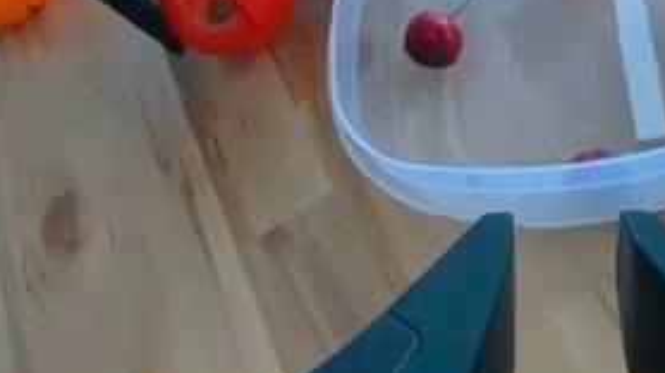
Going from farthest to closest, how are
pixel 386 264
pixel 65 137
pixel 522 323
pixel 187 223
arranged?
pixel 65 137
pixel 187 223
pixel 386 264
pixel 522 323

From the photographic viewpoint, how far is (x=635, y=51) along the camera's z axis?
0.290m

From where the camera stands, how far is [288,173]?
1.080 ft

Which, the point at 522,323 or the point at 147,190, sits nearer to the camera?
the point at 522,323

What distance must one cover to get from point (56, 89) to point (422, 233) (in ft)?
0.682

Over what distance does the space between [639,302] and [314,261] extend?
0.725ft

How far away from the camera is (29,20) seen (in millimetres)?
440

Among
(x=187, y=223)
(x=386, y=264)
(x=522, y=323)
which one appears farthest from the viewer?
(x=187, y=223)

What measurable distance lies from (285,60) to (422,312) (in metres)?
0.293

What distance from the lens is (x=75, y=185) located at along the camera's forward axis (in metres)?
0.371

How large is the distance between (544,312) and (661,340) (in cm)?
18.2

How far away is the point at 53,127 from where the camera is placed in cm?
39.3

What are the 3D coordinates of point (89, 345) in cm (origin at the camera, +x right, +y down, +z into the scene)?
(-8.8, 5.9, 32.7)

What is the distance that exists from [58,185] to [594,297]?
24.0cm

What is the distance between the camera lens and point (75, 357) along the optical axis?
327 millimetres

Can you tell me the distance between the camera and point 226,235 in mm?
327

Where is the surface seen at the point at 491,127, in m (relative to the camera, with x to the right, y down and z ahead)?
(0.062, -0.023, 0.300)

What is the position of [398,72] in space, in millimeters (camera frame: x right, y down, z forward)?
(29, -48, 331)

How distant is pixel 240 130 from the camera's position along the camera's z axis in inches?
13.79

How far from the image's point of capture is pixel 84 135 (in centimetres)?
38.4

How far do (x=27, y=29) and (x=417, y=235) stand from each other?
0.838ft

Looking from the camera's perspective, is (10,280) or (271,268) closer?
(271,268)
